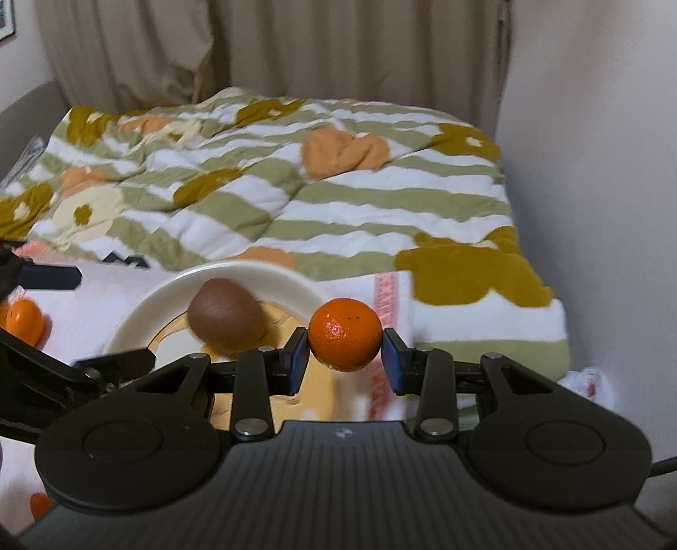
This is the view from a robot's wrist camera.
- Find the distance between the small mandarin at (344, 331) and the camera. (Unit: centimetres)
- 12.9 cm
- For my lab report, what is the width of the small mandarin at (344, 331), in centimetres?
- 3.3 cm
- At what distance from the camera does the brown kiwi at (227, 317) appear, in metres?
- 0.204 m
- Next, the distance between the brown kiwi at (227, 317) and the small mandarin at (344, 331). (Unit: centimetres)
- 10.9 cm
